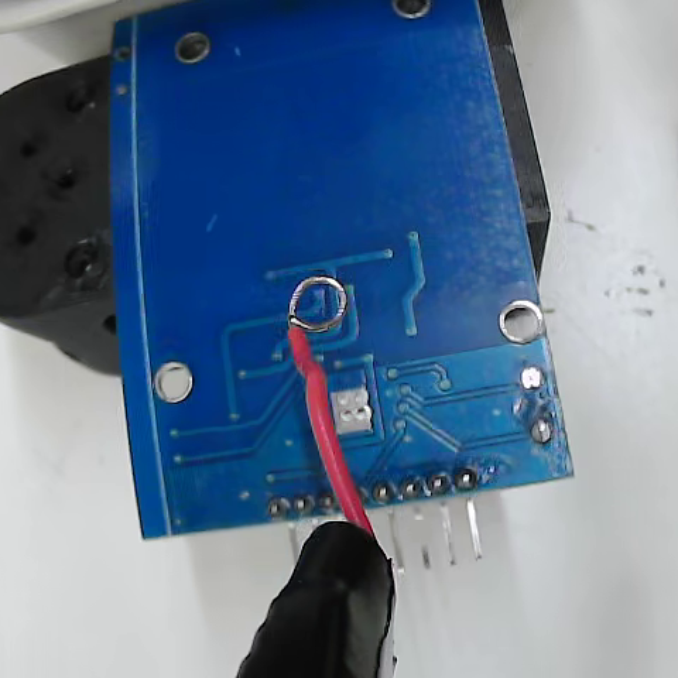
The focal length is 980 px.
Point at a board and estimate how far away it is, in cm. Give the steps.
Pixel: (326, 140)
Opposite edges: (116, 279), (523, 219)
Size in the image = √((523 - 116)² + (279 - 219)²) = 411 px
Actual size ≈ 8.7 cm
Depth = focal length × actual size / size in the image = 980 × 8.7 / 411 = 20.7 cm
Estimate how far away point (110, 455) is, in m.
0.267
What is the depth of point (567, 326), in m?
0.271
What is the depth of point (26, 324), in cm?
20.5
